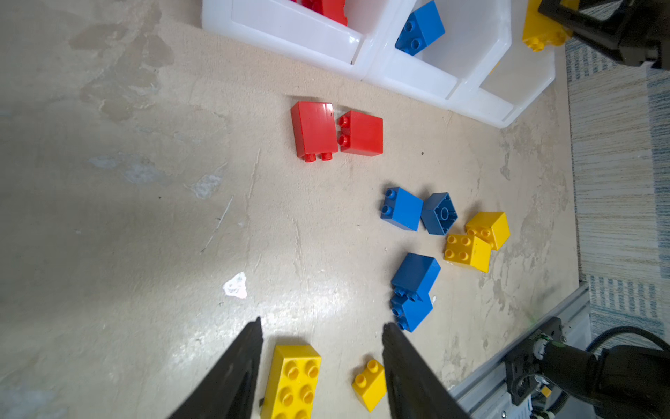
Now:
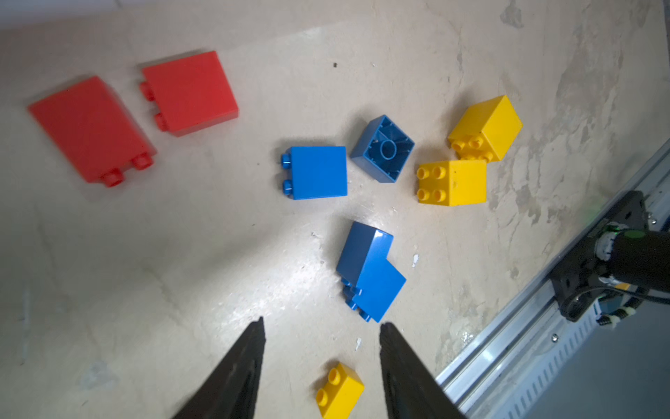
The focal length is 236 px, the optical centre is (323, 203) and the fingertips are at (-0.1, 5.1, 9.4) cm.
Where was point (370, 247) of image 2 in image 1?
[428, 269]
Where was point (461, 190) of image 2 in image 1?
[477, 258]
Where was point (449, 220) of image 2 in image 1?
[456, 281]
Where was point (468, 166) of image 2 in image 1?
[482, 244]
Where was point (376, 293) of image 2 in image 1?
[415, 307]
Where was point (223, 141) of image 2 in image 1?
[360, 166]
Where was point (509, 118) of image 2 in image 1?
[504, 227]
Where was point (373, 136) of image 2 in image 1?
[439, 202]
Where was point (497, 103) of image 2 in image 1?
[499, 214]
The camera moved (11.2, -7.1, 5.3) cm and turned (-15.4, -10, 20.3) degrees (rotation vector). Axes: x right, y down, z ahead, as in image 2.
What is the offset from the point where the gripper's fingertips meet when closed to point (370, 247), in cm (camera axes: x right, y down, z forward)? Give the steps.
Same point in image 1: (428, 269)
Lens distortion: small
With the camera's turn undone = (428, 269) rotated by (15.4, 10, -20.3) degrees = (486, 157)
Parallax in x = 486 - 370 = 116 px
Pixels from centre = 486 - 323 = 163 px
Depth = (focal length * move right - pixels from centre * move ahead) / parallax = (236 * 11.2 - 163 * 5.3) / 116 = (2643.2 - 863.9) / 116 = 1779.3 / 116 = 15.3 cm
Right of the camera: about 3.0 cm
Down from the camera: about 2.7 cm
Offset = (right, down, depth) - fingertips = (3.0, 2.7, 15.3) - (-0.1, 5.1, 9.4) = (3.1, -2.4, 5.9) cm
Between the fingers? no
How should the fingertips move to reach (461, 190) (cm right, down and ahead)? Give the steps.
Same point in image 1: (477, 258)
Lens distortion: small
With the camera's turn undone = (477, 258) rotated by (15.4, 10, -20.3) degrees = (544, 125)
Parallax in x = 544 - 461 = 83 px
Pixels from centre = 544 - 323 = 221 px
Depth = (focal length * move right - pixels from centre * move ahead) / parallax = (236 * 11.2 - 221 * 5.3) / 83 = (2643.2 - 1171.3) / 83 = 1471.9 / 83 = 17.7 cm
Right of the camera = (x - centre x) * depth / focal length = (461 - 323) * 17.7 / 236 = 10.3 cm
Down from the camera = (y - centre y) * depth / focal length = (190 - 203) * 17.7 / 236 = -1.0 cm
Offset = (right, down, depth) - fingertips = (10.3, -1.0, 17.7) - (-0.1, 5.1, 9.4) = (10.4, -6.1, 8.3) cm
Between the fingers? no
